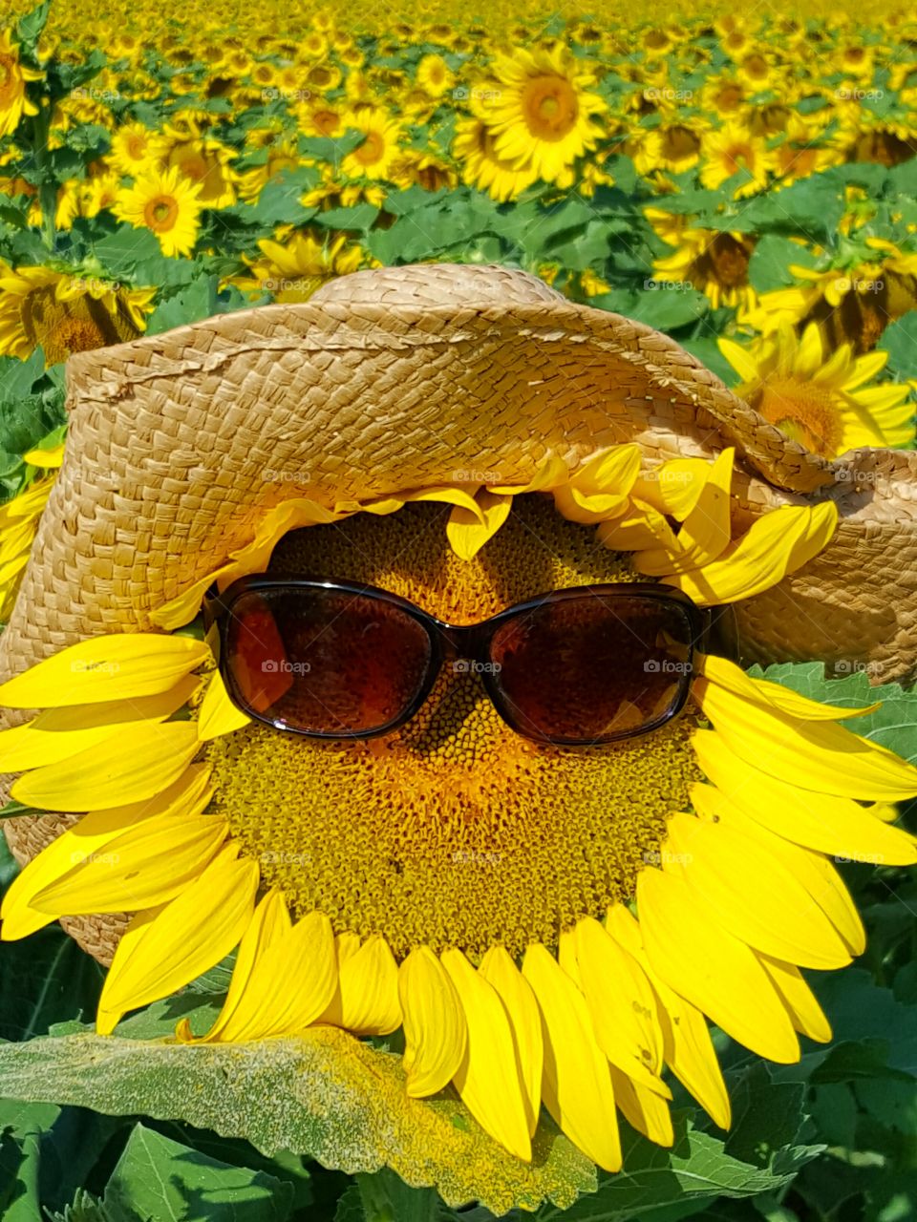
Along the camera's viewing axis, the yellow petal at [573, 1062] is 50.0 cm out.
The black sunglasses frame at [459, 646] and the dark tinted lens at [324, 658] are 4.0 cm apart.
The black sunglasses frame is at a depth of 50.3 cm.
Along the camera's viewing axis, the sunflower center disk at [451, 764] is 52.0 cm out.
